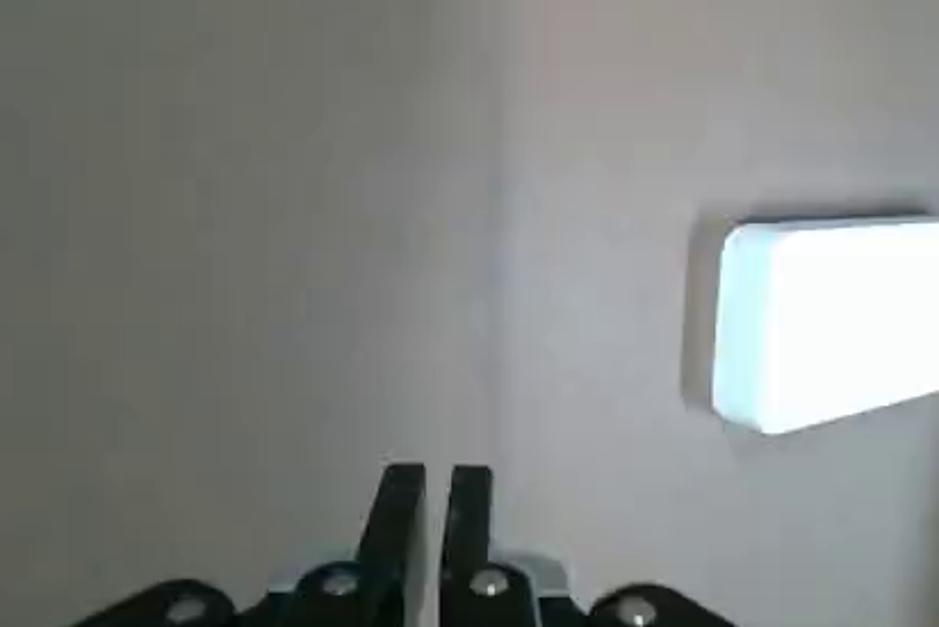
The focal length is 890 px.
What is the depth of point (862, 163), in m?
0.436
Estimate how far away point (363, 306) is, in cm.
28.3
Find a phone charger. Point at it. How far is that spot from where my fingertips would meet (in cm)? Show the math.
Where the fingertips would meet: at (444, 514), depth ≈ 15.6 cm
Phone charger: at (844, 318), depth ≈ 39.5 cm
Ahead = object depth - fingertip depth = 39.5 - 15.6 = 23.9 cm
Right of the fingertips ≈ 16.6 cm
Down from the fingertips ≈ -1.0 cm
Distance = √(ahead² + right² + down²) = √(23.9² + 16.6² + (-1.0)²) = 29.1 cm
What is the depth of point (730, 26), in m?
0.369
